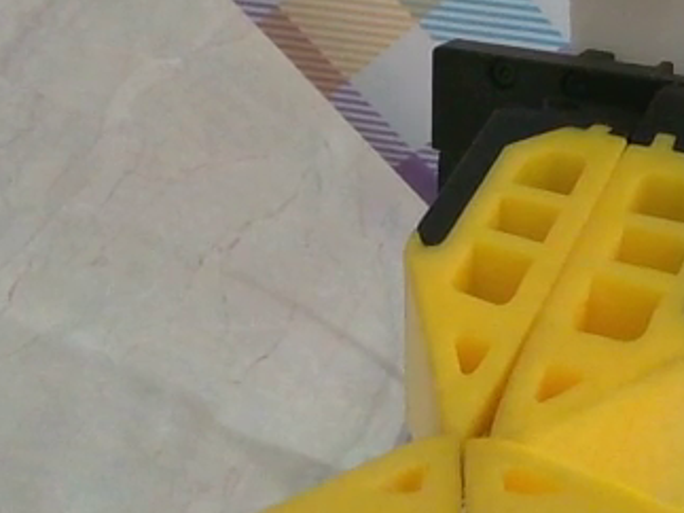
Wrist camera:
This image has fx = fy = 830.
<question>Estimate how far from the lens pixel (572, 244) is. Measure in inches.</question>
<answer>4.8 inches</answer>
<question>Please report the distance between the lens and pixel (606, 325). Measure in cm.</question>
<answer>11.6 centimetres</answer>
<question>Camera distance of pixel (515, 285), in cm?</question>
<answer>12.2 centimetres</answer>
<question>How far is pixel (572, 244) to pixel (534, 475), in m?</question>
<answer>0.049 metres</answer>
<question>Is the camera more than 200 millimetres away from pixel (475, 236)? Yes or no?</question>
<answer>no</answer>
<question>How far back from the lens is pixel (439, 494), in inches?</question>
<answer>3.1 inches</answer>
